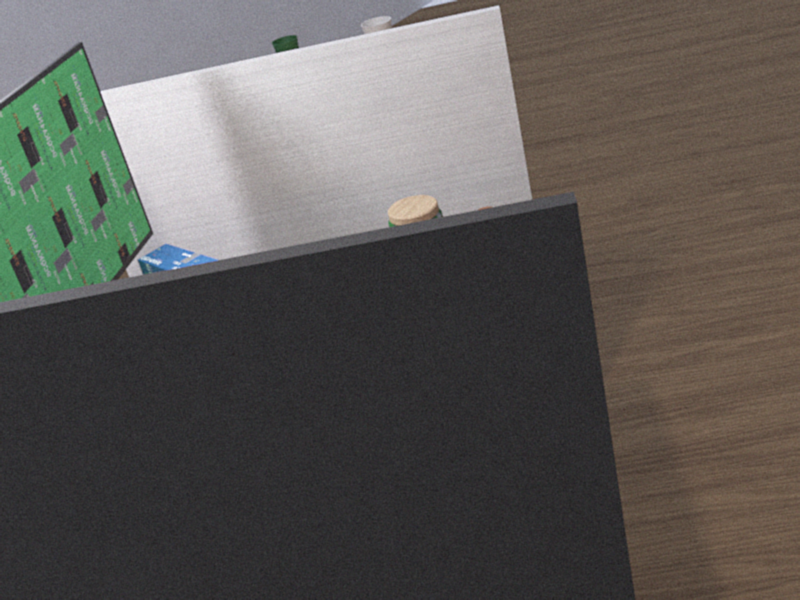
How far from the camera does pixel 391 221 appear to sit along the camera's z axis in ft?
5.256

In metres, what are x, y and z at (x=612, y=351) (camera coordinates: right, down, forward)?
(0.525, 0.127, 2.593)

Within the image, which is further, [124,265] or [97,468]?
[124,265]

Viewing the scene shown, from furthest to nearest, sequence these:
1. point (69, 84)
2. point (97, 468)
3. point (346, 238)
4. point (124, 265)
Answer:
point (124, 265), point (69, 84), point (97, 468), point (346, 238)

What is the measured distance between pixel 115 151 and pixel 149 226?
0.148 m

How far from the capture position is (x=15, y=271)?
1403mm

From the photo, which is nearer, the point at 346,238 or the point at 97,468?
the point at 346,238

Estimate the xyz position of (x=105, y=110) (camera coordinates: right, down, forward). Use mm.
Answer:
(-471, -303, 1676)

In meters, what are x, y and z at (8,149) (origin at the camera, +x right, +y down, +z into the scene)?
(-0.528, -0.203, 1.415)

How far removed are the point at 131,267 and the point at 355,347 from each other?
1347 millimetres

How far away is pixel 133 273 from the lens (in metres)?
2.117

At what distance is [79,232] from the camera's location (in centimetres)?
156.5

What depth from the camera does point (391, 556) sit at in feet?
3.214

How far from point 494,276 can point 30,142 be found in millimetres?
891

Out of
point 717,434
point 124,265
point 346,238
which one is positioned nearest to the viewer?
point 346,238

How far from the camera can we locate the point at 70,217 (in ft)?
5.071

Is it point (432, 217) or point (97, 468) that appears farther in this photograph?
point (432, 217)

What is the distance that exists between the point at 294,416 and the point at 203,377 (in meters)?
0.084

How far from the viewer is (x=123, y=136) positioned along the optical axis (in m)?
1.970

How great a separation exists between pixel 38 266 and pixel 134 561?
0.608 m

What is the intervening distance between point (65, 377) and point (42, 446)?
3.14 inches

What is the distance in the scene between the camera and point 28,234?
1440 millimetres

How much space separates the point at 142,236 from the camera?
1.752 metres
